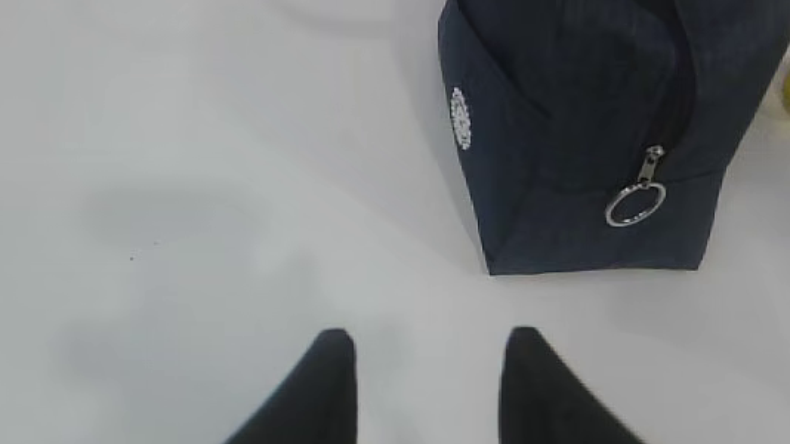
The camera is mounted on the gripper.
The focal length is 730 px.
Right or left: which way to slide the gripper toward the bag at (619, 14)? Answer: Right
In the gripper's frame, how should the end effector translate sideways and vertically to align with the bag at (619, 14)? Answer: Right: 3.2 in, then up: 1.3 in
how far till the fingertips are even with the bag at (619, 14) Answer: 8.2 in
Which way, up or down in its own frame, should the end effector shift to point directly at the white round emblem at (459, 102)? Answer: Down
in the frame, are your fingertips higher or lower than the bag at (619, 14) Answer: Lower
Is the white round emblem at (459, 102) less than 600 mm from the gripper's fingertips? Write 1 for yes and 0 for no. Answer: 1
